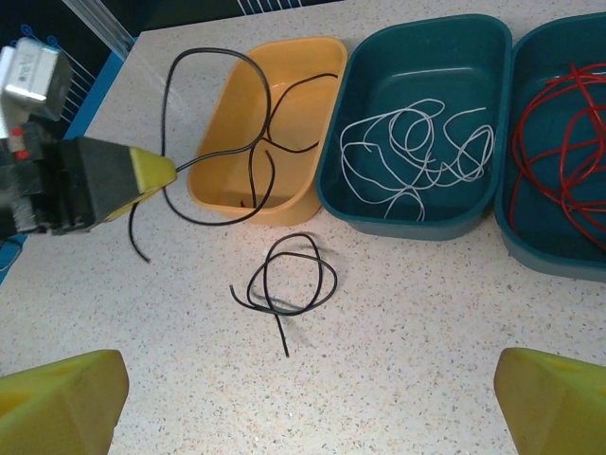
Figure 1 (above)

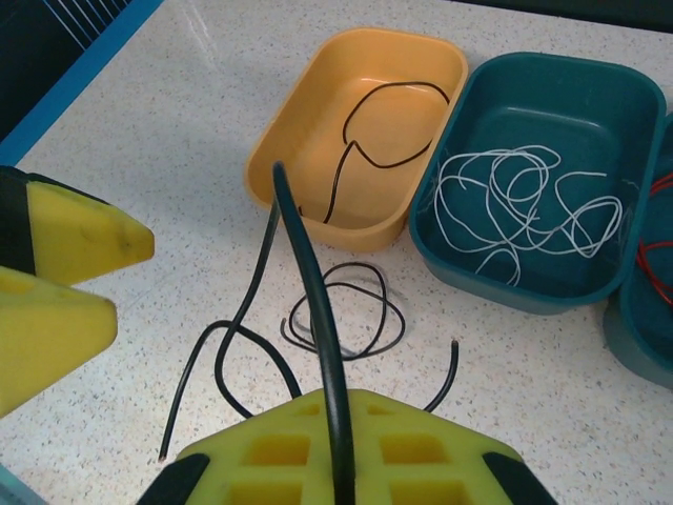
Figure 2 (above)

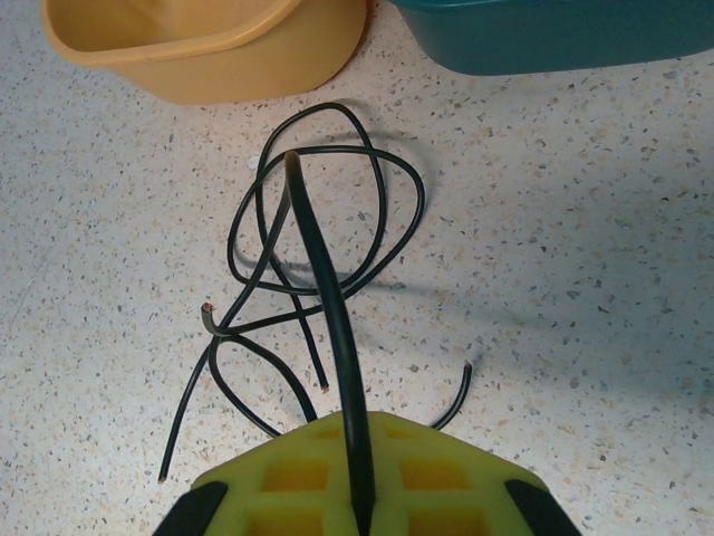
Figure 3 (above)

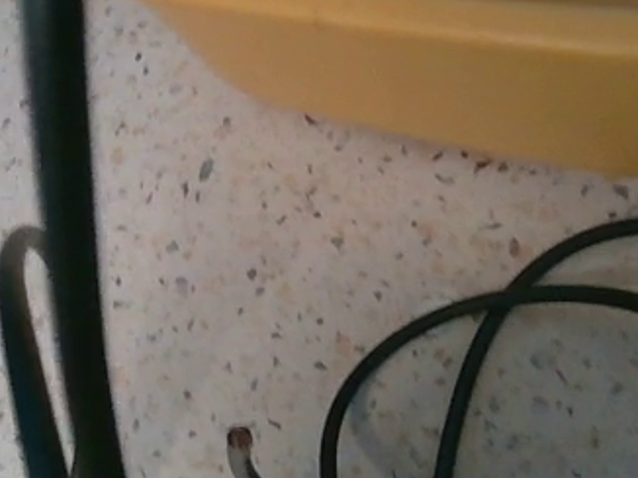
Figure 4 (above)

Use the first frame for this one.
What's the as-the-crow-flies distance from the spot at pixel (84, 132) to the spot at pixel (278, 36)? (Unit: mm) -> 416 millimeters.
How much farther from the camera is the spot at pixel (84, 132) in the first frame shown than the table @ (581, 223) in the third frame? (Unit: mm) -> 531 millimeters.
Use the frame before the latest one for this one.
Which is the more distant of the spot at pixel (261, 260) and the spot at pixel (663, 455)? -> The spot at pixel (261, 260).
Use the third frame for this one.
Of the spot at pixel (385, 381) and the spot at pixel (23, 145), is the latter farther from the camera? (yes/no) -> Yes.
